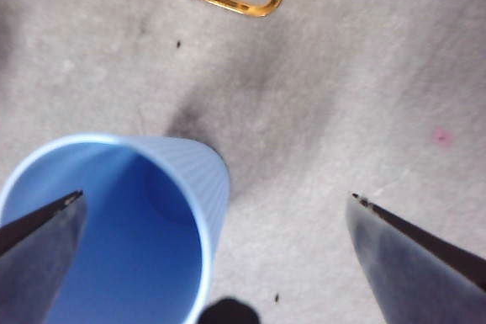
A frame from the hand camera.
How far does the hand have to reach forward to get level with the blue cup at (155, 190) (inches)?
About 3.6 in.

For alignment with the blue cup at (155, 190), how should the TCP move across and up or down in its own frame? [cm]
Left 4.2 cm, then down 5.0 cm.

